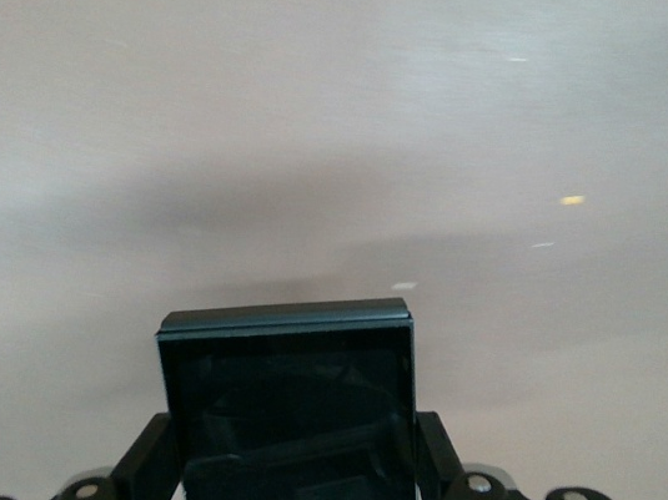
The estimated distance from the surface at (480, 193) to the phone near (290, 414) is 12.6 centimeters.
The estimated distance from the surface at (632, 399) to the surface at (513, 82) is 15.7 centimeters.
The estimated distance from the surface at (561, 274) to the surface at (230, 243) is 14.8 centimeters.
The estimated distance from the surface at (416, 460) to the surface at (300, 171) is 12.3 centimeters.
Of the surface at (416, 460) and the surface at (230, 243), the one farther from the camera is the surface at (230, 243).
